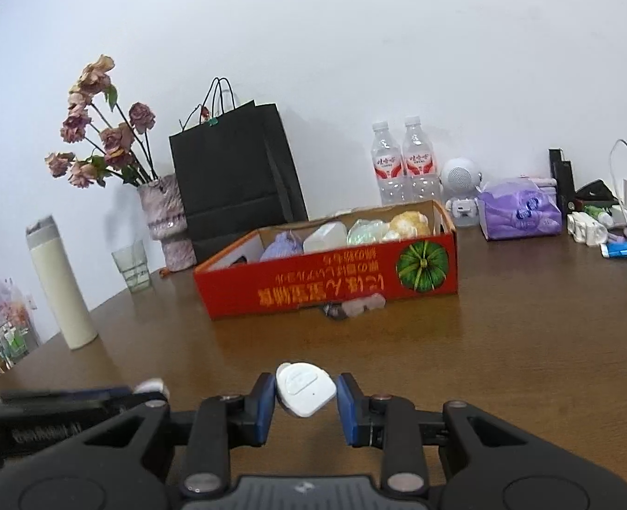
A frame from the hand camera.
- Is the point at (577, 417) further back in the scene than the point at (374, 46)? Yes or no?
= No.
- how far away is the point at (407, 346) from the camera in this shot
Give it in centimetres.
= 28.5
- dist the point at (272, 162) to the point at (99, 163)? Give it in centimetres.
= 45.6
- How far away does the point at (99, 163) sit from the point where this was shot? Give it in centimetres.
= 72.5
